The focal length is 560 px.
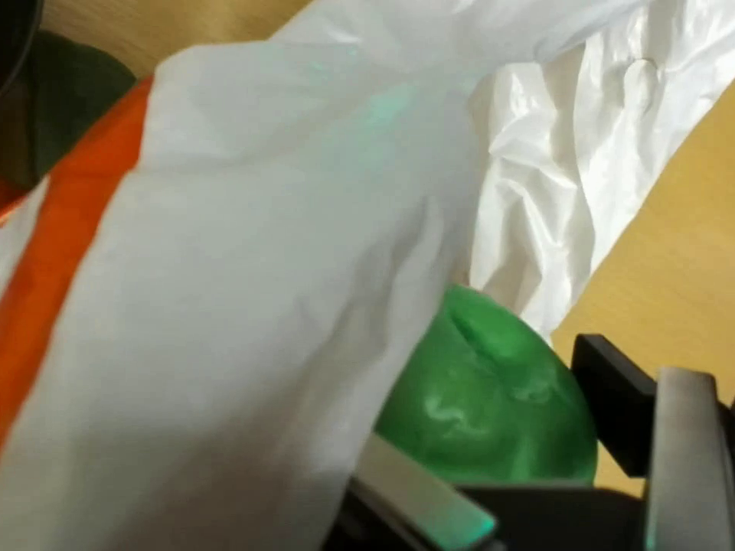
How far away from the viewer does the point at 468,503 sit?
0.255 feet

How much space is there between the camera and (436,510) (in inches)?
3.04

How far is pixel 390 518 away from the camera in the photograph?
3.03 inches

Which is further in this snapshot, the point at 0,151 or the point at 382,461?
the point at 0,151

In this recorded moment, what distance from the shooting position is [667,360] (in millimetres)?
551

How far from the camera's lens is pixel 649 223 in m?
0.492

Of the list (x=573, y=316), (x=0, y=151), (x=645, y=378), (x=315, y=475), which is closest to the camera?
(x=315, y=475)

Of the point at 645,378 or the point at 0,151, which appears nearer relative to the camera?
the point at 645,378

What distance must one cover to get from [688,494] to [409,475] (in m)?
0.041

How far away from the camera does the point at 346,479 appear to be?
0.085m

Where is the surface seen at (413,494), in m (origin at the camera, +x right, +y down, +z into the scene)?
(0.006, 0.032, 0.081)

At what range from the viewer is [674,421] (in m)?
0.114

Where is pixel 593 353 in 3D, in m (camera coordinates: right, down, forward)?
(0.061, 0.021, 0.156)

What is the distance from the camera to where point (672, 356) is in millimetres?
554

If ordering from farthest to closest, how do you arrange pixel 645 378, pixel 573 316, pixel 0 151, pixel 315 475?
1. pixel 573 316
2. pixel 0 151
3. pixel 645 378
4. pixel 315 475

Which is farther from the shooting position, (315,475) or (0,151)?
(0,151)

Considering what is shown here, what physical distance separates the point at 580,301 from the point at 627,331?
2.82 inches

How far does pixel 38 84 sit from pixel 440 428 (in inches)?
9.61

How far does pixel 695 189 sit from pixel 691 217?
2.5 centimetres

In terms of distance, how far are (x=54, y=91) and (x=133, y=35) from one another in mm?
53

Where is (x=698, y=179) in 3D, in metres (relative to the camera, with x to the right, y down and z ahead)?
(0.287, -0.084, 0.506)

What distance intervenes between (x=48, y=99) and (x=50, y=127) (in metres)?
0.014

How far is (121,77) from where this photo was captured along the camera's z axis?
0.892 ft
